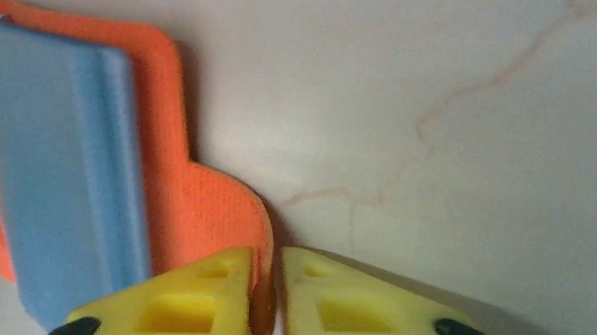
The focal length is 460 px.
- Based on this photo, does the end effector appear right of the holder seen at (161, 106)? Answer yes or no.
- yes
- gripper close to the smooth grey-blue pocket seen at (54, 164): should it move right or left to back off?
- right
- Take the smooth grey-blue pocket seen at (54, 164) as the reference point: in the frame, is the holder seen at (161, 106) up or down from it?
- up
